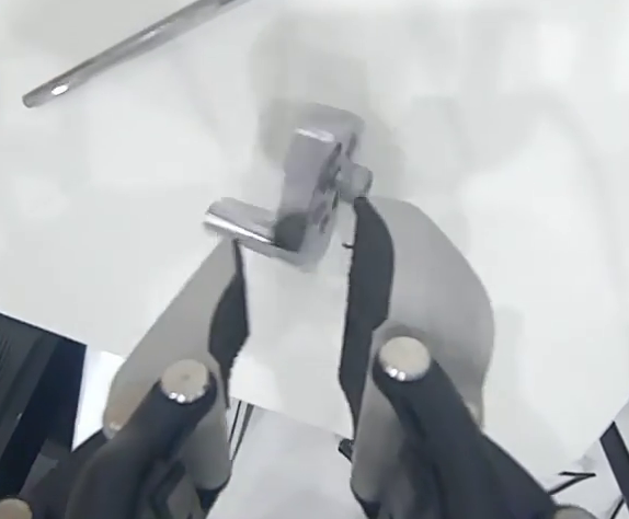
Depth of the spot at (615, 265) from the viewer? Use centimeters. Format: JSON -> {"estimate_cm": 14.4}
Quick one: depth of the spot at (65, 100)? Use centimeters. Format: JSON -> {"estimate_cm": 15.1}
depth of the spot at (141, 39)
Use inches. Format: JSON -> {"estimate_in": 5.4}
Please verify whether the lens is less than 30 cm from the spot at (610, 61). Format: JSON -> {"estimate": true}
